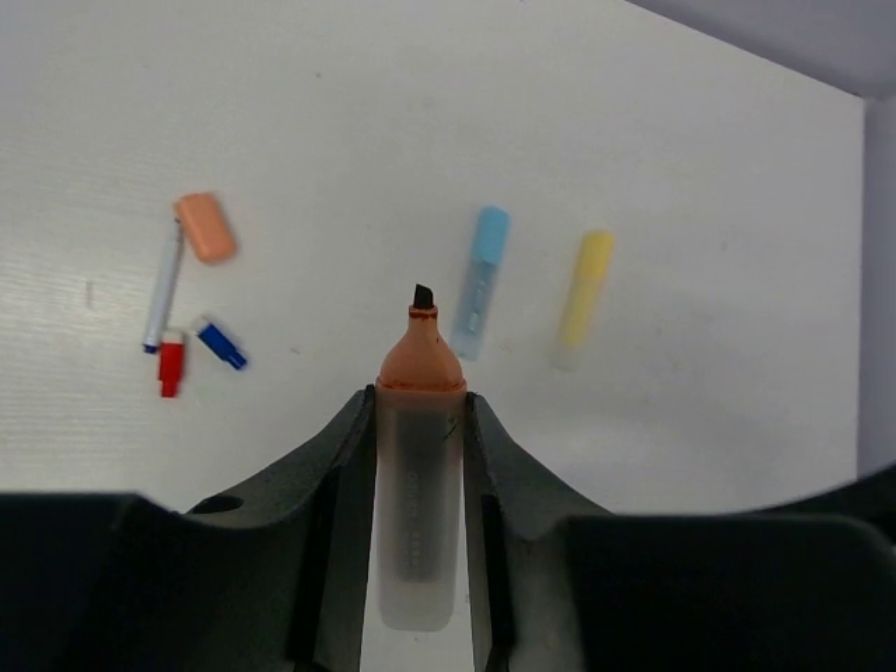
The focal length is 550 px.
Need depth of the white table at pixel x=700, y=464 from the camera. (Unit: cm)
=> Maybe 50.6cm.
Between the short peach-orange plastic cap at pixel x=205, y=228 and the yellow highlighter at pixel x=587, y=294, which is further from where the shot was taken?
=> Looks like the yellow highlighter.
How wide do my fingers need to spread to hold the short peach-orange plastic cap at pixel x=205, y=228? (Unit: cm)
=> Close to 2.7cm.
Which is nearest the camera out of the pale blue highlighter at pixel x=479, y=280 and the small red cap at pixel x=170, y=364?
=> That would be the small red cap.
How long does the short peach-orange plastic cap at pixel x=205, y=228 measure from end to end? (Unit: cm)
=> My estimate is 4.5cm.
Not the pixel distance, the real one: how far is the dark blue cap at pixel x=219, y=343 from the small red cap at pixel x=170, y=364? (Unit: cm)
=> 3.1cm
